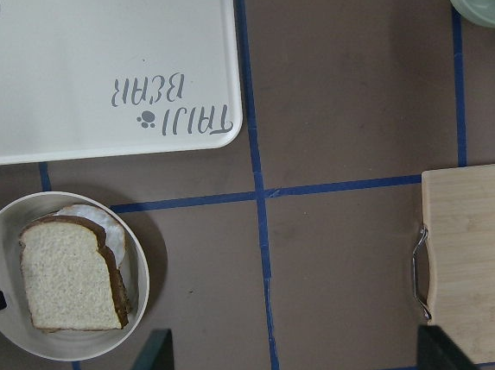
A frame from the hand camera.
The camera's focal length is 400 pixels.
The plate near (62,346): nearer than 28 in to the end effector's fingertips? Reply YES or NO. YES
how far forward along the gripper's axis is the bread near (72,277) relative to the finger tips
Use inches. Reply in plain English. About 10.7 in.
State the lateral offset of the bread near (72,277) with respect to the gripper tips. Use inches. Reply in plain English. I'd say 8.7 in left.
